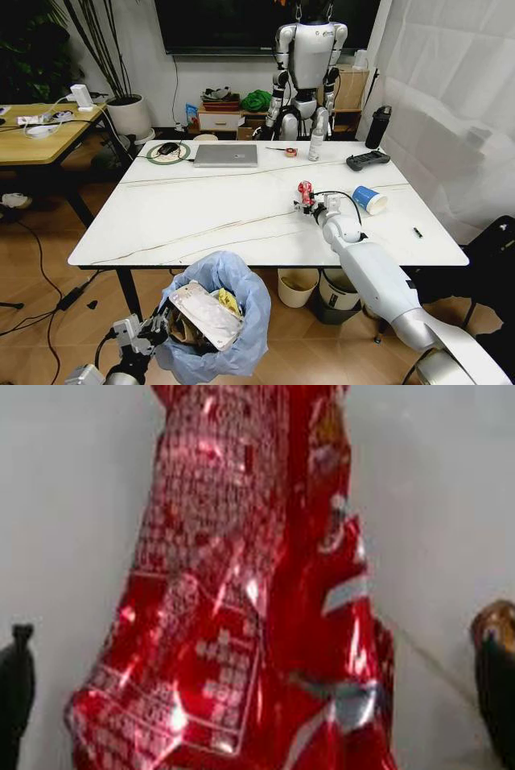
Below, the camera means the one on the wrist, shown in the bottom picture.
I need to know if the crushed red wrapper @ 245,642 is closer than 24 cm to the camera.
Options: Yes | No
Yes
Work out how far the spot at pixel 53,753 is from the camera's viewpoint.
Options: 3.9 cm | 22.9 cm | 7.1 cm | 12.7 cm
12.7 cm
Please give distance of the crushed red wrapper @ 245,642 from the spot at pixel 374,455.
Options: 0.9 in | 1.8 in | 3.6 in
3.6 in
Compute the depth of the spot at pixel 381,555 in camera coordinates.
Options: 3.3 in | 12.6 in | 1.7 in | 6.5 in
6.5 in
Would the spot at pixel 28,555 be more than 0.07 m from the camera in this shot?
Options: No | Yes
Yes
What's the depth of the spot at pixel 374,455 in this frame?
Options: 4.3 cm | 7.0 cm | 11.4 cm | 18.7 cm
18.7 cm
